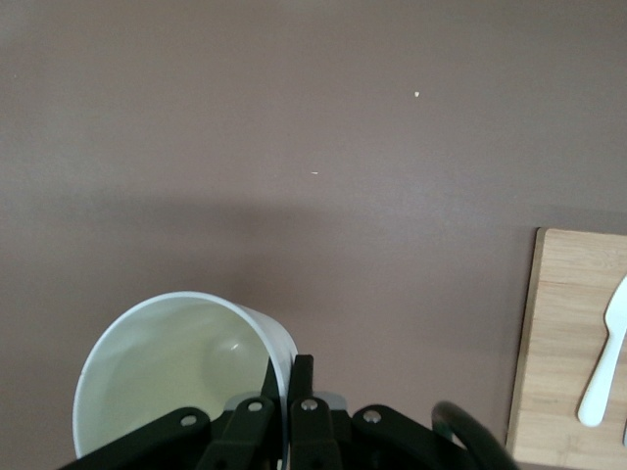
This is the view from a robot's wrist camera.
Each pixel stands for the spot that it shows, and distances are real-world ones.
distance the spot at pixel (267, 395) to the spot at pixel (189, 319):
2.6 in
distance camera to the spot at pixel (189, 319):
6.9 in
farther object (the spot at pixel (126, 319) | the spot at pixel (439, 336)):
The spot at pixel (439, 336)
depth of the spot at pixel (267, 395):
5.0 in
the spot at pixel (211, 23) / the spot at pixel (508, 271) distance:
15.2 in
